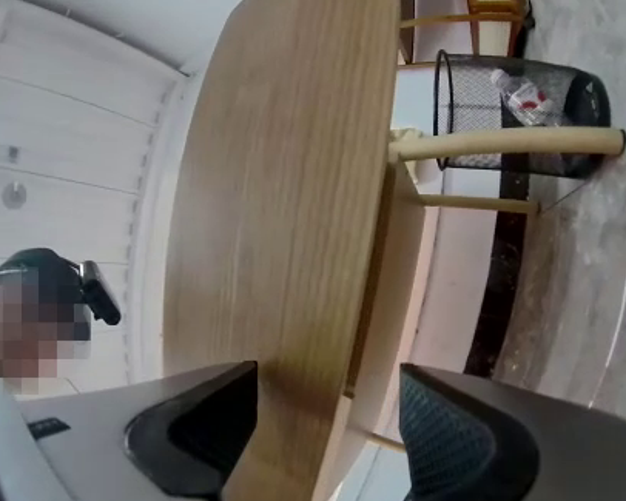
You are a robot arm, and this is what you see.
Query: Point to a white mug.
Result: This photo doesn't show any white mug.
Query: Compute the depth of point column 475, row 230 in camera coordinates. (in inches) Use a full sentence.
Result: Point column 475, row 230 appears at a camera distance of 25.4 inches.
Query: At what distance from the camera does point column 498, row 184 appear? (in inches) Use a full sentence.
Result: The distance between the camera and point column 498, row 184 comes out to 23.9 inches.
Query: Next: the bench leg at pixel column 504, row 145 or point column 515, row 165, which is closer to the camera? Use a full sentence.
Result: Of point column 515, row 165 and the bench leg at pixel column 504, row 145, the one nearer the lens is the bench leg at pixel column 504, row 145.
